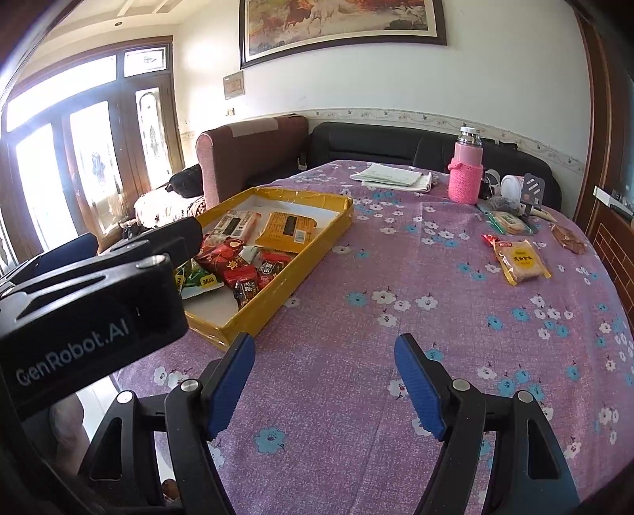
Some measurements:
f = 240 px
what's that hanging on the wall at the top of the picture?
it's a framed picture with a dark border.

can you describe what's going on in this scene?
a black gripper with blue pads is reaching over a table covered in a purple floral cloth. there's a yellow-edged box of packaged snacks on the left, and a pink bottle, folded white cloth and some loose packets further back. behind the table are a dark sofa and bright arched doors or windows.

Are the camera and point (500, 120) less than 67cm apart?
No

Depth reading at the bottle located at (466, 170)?
43.8cm

checking depth order, the point located at (519, 262) or point (320, 327) nearer the camera?
Point (320, 327)

What's the depth to point (484, 213)?
44.5cm

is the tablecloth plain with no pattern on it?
no, it has blue and white flowers on it.

